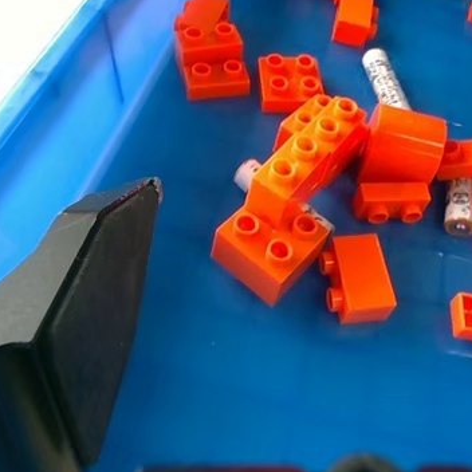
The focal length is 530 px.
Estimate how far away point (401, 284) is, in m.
0.21
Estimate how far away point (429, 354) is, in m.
0.19
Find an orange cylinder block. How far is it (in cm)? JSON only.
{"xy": [378, 201], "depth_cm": 21.3}
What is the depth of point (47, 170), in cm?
17.8
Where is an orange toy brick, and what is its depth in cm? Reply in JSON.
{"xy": [361, 292], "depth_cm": 18.7}
